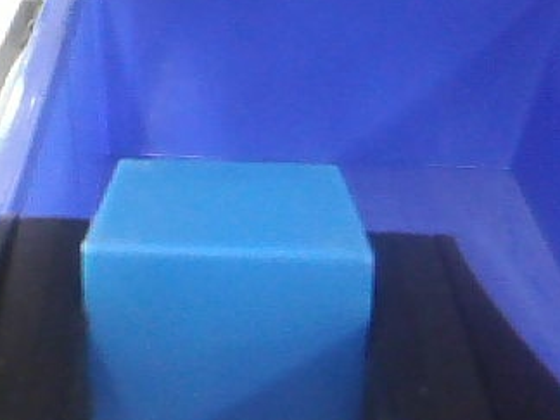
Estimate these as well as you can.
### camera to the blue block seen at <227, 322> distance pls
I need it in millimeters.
Approximately 103 mm.

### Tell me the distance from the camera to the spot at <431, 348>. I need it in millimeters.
Around 92 mm.

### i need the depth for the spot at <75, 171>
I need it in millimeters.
Estimated at 487 mm.

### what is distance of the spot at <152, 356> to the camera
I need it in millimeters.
The depth is 105 mm.

